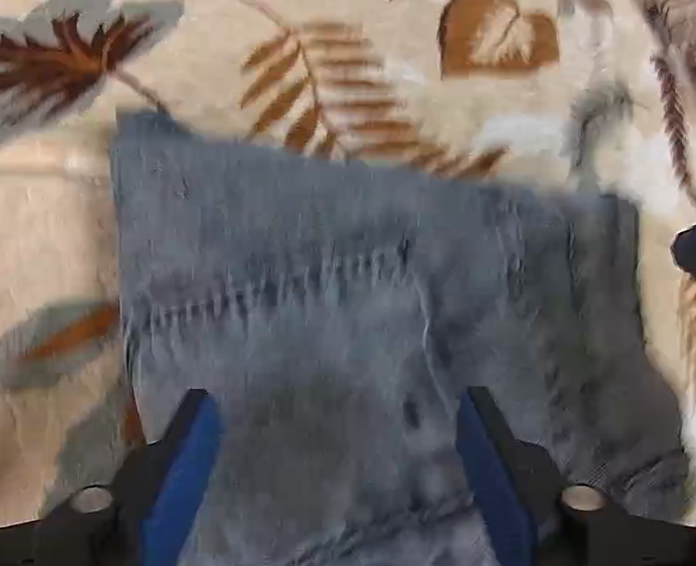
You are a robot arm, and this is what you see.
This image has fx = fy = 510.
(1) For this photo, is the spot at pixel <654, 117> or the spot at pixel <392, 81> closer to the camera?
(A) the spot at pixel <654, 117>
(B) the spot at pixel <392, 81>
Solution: B
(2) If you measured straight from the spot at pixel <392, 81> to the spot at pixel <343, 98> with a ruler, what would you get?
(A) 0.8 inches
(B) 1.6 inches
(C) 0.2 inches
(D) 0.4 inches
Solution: B
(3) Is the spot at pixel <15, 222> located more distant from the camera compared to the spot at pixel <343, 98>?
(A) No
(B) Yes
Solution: A
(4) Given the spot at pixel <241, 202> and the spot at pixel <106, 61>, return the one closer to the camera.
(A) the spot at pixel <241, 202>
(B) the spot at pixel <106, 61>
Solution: A
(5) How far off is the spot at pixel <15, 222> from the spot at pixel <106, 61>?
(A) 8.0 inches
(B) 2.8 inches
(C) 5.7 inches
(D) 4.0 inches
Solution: D
